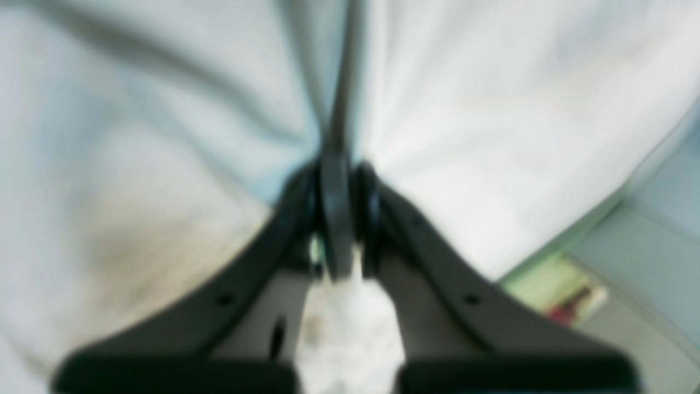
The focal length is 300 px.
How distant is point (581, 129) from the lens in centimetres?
21.5

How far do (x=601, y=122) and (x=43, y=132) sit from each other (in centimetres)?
31.6

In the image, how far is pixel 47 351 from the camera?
0.11 meters

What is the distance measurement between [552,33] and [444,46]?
69mm

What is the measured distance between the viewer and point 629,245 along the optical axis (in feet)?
1.11

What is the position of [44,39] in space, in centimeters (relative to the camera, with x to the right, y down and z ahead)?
(-7.4, -3.8, 7.1)

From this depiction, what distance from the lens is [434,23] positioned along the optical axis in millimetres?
115

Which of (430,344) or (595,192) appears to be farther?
(595,192)

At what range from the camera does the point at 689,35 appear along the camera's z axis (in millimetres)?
231

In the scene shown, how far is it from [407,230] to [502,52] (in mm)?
106

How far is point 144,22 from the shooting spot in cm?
7.5

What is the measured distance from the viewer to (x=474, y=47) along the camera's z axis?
0.13m

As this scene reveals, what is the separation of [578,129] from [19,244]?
0.981 feet

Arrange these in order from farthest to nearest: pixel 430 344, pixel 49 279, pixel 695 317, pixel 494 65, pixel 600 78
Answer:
pixel 695 317, pixel 600 78, pixel 494 65, pixel 49 279, pixel 430 344

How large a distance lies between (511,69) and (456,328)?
13.6 cm

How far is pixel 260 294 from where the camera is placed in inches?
2.45

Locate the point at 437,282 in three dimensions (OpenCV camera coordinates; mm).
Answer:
(18, 18, 63)

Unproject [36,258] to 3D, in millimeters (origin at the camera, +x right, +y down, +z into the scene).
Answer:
(-101, 20, 95)

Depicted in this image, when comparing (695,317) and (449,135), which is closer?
(449,135)

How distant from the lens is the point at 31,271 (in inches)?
3.80

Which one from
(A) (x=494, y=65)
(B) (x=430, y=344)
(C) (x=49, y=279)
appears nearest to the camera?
(B) (x=430, y=344)

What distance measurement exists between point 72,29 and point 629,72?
30.9cm

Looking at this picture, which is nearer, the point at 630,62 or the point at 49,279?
the point at 49,279
